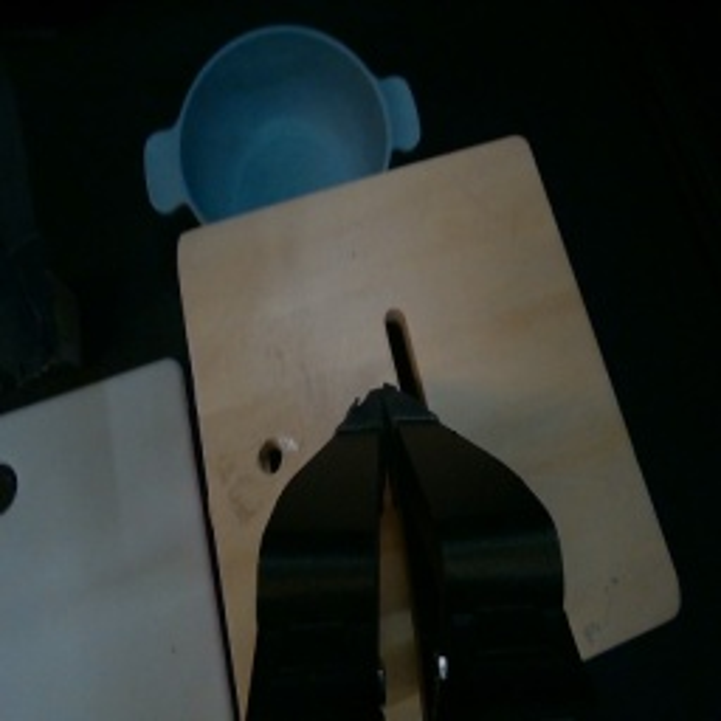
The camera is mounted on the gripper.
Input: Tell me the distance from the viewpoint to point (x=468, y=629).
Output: Around 71 millimetres.
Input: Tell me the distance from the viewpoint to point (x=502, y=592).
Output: Around 71 millimetres.
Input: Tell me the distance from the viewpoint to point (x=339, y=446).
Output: Around 100 millimetres.
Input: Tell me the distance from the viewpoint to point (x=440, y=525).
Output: Around 76 millimetres.
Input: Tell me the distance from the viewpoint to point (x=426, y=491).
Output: Around 84 millimetres.
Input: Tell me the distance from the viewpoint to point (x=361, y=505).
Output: Around 81 millimetres.
